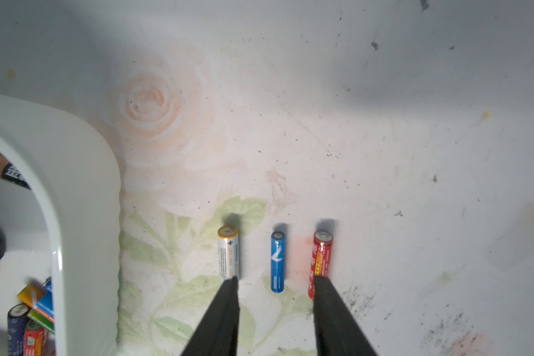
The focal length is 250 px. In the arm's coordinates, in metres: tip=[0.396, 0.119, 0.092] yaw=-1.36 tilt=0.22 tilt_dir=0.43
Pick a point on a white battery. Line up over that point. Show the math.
White battery: pixel (228, 242)
Going straight down, the gripper lands at: (275, 193)
Gap right in the picture ≈ -0.032 m
Gap up in the picture ≈ -0.030 m
Picture right, in the arm's axes = (cos(yaw), sin(yaw)) = (cos(-1.36), sin(-1.36)) = (0.209, -0.978)
Picture up, in the arm's axes = (-sin(yaw), cos(yaw)) = (0.978, 0.209)
Move = gap right × picture right + gap up × picture up = -0.032 × (0.209, -0.978) + (-0.030) × (0.978, 0.209) = (-0.036, 0.025) m
Goal = tip + move = (0.396, 0.119) + (-0.036, 0.025) = (0.360, 0.144) m
Distance to move = √((-0.036)² + 0.025²) = 0.044 m
Lined up before the move (within 0.02 m)? 0.044 ≥ 0.02, so no
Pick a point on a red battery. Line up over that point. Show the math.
Red battery: pixel (323, 237)
Going straight down, the gripper lands at: (275, 193)
Gap right in the picture ≈ 0.034 m
Gap up in the picture ≈ -0.028 m
Picture right, in the arm's axes = (cos(yaw), sin(yaw)) = (cos(-1.36), sin(-1.36)) = (0.209, -0.978)
Picture up, in the arm's axes = (-sin(yaw), cos(yaw)) = (0.978, 0.209)
Move = gap right × picture right + gap up × picture up = 0.034 × (0.209, -0.978) + (-0.028) × (0.978, 0.209) = (-0.020, -0.039) m
Goal = tip + move = (0.396, 0.119) + (-0.020, -0.039) = (0.376, 0.080) m
Distance to move = √((-0.020)² + (-0.039)²) = 0.044 m
Lined up before the move (within 0.02 m)? 0.044 ≥ 0.02, so no
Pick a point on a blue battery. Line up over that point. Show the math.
Blue battery: pixel (277, 236)
Going straight down, the gripper lands at: (275, 193)
Gap right in the picture ≈ 0.001 m
Gap up in the picture ≈ -0.029 m
Picture right, in the arm's axes = (cos(yaw), sin(yaw)) = (cos(-1.36), sin(-1.36)) = (0.209, -0.978)
Picture up, in the arm's axes = (-sin(yaw), cos(yaw)) = (0.978, 0.209)
Move = gap right × picture right + gap up × picture up = 0.001 × (0.209, -0.978) + (-0.029) × (0.978, 0.209) = (-0.028, -0.007) m
Goal = tip + move = (0.396, 0.119) + (-0.028, -0.007) = (0.368, 0.112) m
Distance to move = √((-0.028)² + (-0.007)²) = 0.029 m
Lined up before the move (within 0.02 m)? 0.029 ≥ 0.02, so no
